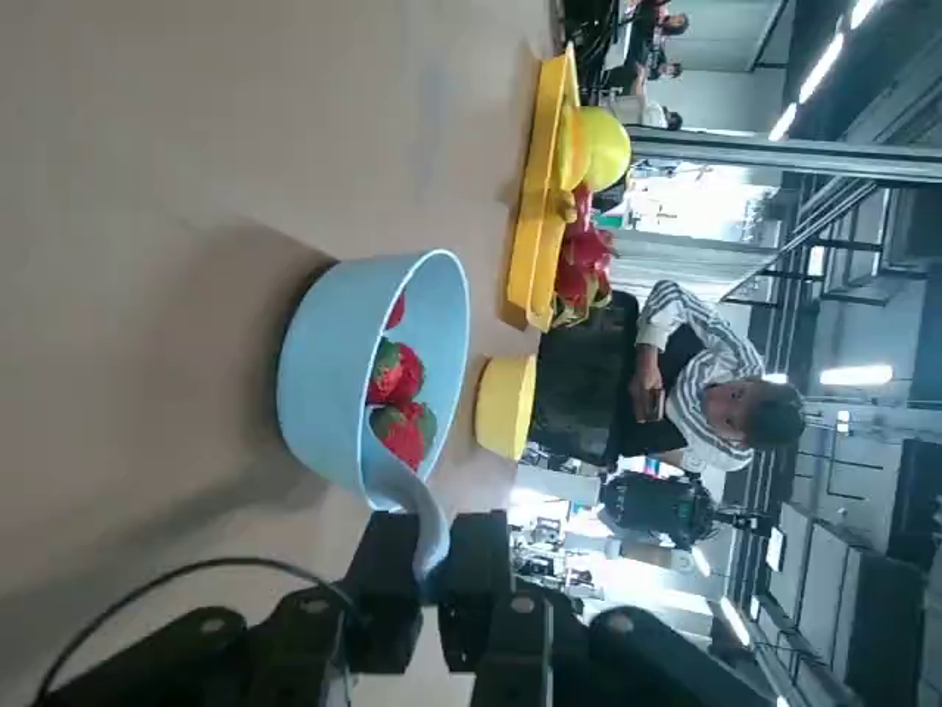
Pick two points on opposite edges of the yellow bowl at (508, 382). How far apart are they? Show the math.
Actual span ≈ 10.2 cm
Edge pixels: (497, 454), (511, 358)
Apparent span = √((511 − 497)² + (454 − 358)²) = 97 px
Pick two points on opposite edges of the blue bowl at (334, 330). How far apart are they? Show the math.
Actual span ≈ 9.3 cm
Edge pixels: (344, 485), (397, 255)
Apparent span = √((397 − 344)² + (485 − 255)²) = 236 px
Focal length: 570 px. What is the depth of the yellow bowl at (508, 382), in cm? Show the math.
Depth = focal length × actual span ÷ apparent span = 570 × 10.2 ÷ 97 = 59.9 cm
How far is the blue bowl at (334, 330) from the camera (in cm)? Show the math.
Depth = focal length × actual span ÷ apparent span = 570 × 9.3 ÷ 236 = 22.5 cm
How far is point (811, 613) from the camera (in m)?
5.737
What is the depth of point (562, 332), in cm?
169.0
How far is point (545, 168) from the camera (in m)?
0.642
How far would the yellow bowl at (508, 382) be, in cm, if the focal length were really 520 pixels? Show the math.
Depth = focal length × actual span ÷ apparent span = 520 × 10.2 ÷ 97 = 54.7 cm
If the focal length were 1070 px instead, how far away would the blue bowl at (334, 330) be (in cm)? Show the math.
Depth = focal length × actual span ÷ apparent span = 1070 × 9.3 ÷ 236 = 42.2 cm
